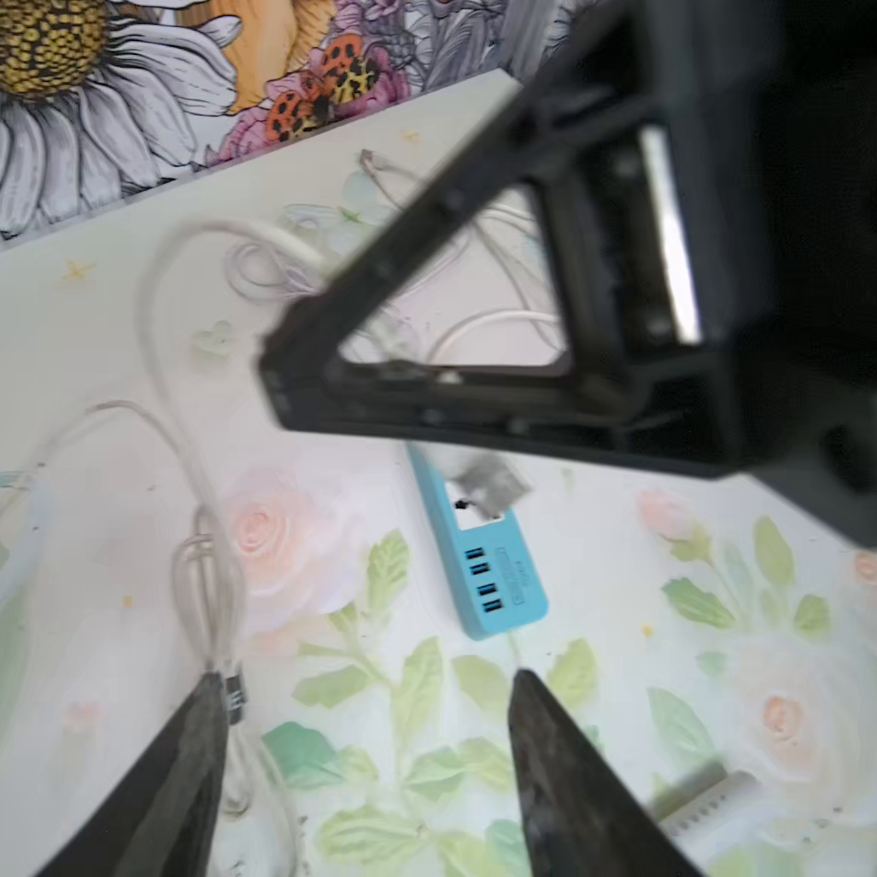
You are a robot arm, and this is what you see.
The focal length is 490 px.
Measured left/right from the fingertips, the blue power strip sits 3.1 inches to the right.
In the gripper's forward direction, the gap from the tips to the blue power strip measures 6.7 inches.
